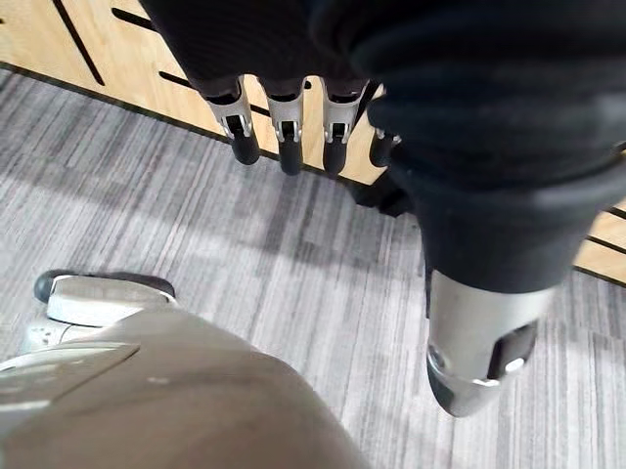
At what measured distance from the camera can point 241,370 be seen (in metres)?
0.121

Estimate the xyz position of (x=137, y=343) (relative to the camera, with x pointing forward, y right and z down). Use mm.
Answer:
(148, -92, 50)

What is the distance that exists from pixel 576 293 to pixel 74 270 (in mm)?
1142

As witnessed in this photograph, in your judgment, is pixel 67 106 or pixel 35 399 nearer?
pixel 35 399

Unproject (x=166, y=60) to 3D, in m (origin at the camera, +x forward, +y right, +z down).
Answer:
(0.457, -0.240, -0.283)

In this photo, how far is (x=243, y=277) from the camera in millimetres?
572

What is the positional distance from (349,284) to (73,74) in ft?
2.255

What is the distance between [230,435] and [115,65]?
653mm

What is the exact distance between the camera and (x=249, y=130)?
160 millimetres

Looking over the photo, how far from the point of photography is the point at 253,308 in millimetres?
565

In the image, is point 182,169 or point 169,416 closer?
point 169,416

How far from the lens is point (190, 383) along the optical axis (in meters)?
0.108

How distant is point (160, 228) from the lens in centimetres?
55.9

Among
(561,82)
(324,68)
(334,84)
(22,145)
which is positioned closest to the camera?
(561,82)

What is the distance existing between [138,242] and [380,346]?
1.676ft

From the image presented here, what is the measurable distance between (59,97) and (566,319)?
126.9 cm

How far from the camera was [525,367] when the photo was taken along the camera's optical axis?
0.698m

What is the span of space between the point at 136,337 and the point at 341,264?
497 millimetres

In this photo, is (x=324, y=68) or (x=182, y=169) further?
(x=182, y=169)

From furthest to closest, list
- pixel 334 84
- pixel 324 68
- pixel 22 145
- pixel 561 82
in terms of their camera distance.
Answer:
pixel 22 145 > pixel 334 84 > pixel 324 68 > pixel 561 82

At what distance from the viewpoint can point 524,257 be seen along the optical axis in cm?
6.2

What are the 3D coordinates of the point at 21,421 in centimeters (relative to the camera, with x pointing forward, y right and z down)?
(8.5, -8.9, 5.3)

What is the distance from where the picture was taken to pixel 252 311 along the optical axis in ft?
1.848
